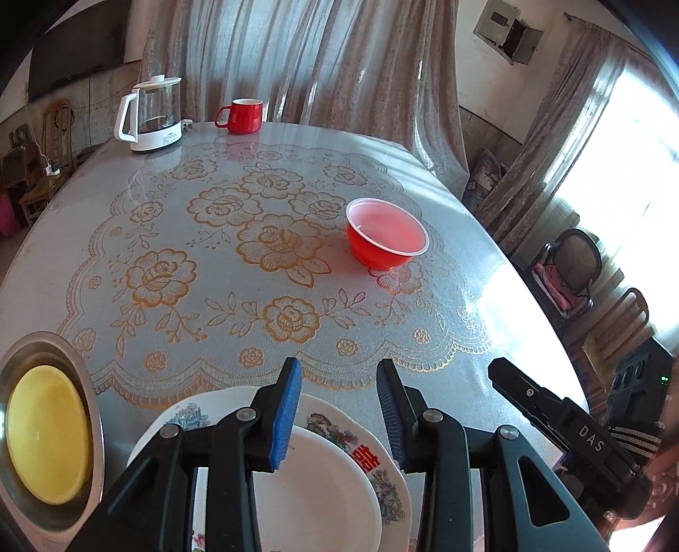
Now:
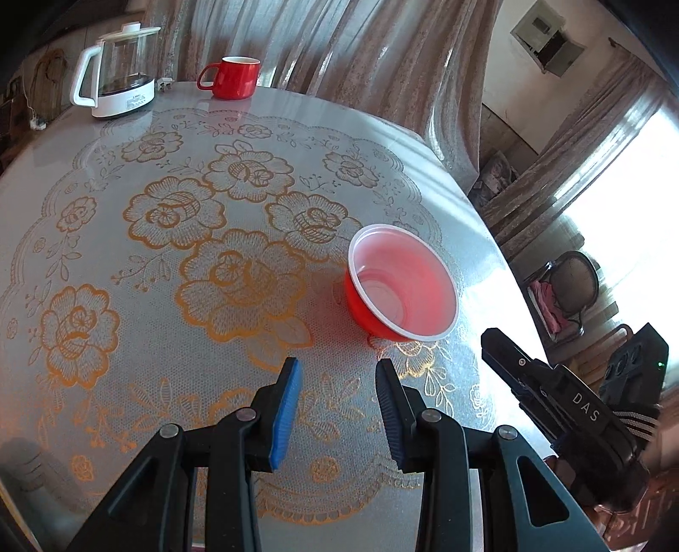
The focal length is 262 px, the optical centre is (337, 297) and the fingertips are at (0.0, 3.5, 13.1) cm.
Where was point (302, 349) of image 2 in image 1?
[324, 274]
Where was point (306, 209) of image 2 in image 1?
[316, 201]
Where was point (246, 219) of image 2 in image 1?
[276, 208]
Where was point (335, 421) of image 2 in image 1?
[351, 316]
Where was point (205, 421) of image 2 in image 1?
[261, 315]
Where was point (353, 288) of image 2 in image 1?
[354, 232]
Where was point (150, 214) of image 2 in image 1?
[208, 209]
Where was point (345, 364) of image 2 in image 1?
[355, 284]
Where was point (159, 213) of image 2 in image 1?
[215, 208]
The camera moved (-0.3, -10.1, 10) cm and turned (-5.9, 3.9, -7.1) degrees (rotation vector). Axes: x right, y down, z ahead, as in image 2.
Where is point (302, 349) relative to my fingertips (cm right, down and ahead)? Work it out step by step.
Match in image 1: (324, 274)
Lens distortion: small
Without the rotation = (324, 274) rotated by (5.9, -3.9, 7.1) degrees = (310, 244)
Parallax in y = 244 − 349 = -105 px
Pixels from centre = 244 − 297 = -53 px
Depth = (focal length × move down − pixels from centre × move ahead) ÷ parallax = (262 × (-10.1) − (-53) × 10) ÷ (-105) = (-2646.2 − (-530)) ÷ (-105) = -2116.2 ÷ (-105) = 20.2 cm
Right of the camera = (x − centre x) × depth ÷ focal length = (302 − 337) × 20.2 ÷ 262 = -2.7 cm
Down from the camera = (y − centre y) × depth ÷ focal length = (349 − 297) × 20.2 ÷ 262 = 4.0 cm
Offset = (right, down, depth) − fingertips = (-2.7, 4.0, 20.2) − (0.0, 3.5, 13.1) = (-2.7, 0.5, 7.1) cm
Between the fingers? no
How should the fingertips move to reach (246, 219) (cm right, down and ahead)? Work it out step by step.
Match in image 1: (276, 208)
Lens distortion: small
Without the rotation = (276, 208) rotated by (5.9, -3.9, 7.1) degrees = (268, 166)
Parallax in y = 166 − 219 = -53 px
Pixels from centre = 166 − 297 = -131 px
Depth = (focal length × move down − pixels from centre × move ahead) ÷ parallax = (262 × (-10.1) − (-131) × 10) ÷ (-53) = (-2646.2 − (-1310)) ÷ (-53) = -1336.2 ÷ (-53) = 25.2 cm
Right of the camera ≈ -9.5 cm
Down from the camera ≈ -8.1 cm
Offset = (right, down, depth) − fingertips = (-9.5, -8.1, 25.2) − (0.0, 3.5, 13.1) = (-9.5, -11.6, 12.1) cm
Between the fingers? no
